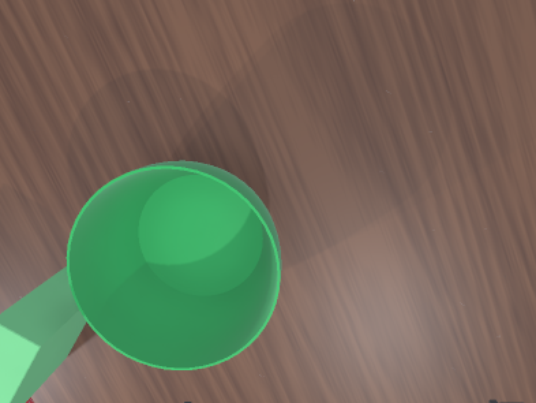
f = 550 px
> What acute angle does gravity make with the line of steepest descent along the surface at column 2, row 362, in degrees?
90
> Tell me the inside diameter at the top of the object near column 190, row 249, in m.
0.170
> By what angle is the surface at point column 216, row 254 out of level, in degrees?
0
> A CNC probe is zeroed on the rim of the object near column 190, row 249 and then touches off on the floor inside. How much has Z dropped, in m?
0.116
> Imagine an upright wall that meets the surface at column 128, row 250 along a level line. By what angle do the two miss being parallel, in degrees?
21
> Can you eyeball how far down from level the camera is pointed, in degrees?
78
